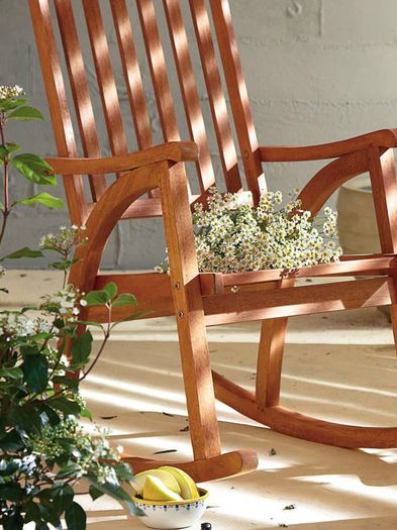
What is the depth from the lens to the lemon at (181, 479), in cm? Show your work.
Edges: (169, 466), (195, 499)
Real size parallel to the image plane ≈ 7.1 cm
Size in pixels = √((195 - 169)² + (499 - 466)²) = 42 px
Focal length ≈ 2180 px
Distance from the camera = focal length · real size / size in pixels = 2180 · 7.1 / 42 = 368.5 cm
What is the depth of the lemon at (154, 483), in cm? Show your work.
Edges: (131, 483), (179, 485)
Real size parallel to the image plane ≈ 8.0 cm
Size in pixels = √((179 - 131)² + (485 - 483)²) = 48 px
Distance from the camera = focal length · real size / size in pixels = 2180 · 8.0 / 48 = 363.3 cm
